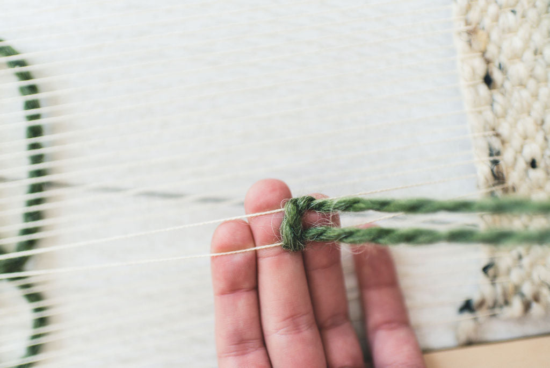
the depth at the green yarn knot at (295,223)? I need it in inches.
5.9 inches
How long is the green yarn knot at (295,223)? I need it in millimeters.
19 millimeters
